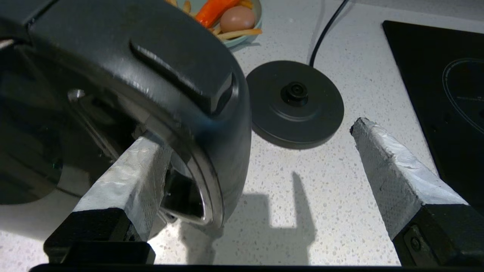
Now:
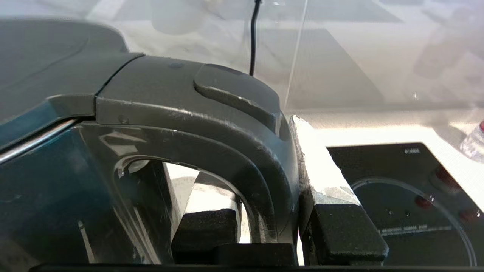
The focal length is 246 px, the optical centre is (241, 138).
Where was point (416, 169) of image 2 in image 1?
out of view
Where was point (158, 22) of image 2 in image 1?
out of view
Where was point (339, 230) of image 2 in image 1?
on the gripper
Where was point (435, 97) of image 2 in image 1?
out of view
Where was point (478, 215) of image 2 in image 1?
out of view
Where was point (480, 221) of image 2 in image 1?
out of view
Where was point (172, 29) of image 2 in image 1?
out of view
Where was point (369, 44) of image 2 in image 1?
out of view
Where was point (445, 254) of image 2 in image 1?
out of view
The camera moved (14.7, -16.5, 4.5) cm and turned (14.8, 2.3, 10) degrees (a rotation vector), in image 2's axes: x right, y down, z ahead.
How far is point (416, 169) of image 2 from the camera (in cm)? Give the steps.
Match in image 1: out of view, so can't triangulate
Estimated depth ≈ 45.8 cm
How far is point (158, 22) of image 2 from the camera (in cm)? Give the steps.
Match in image 1: out of view, so can't triangulate
Estimated depth ≈ 35.7 cm
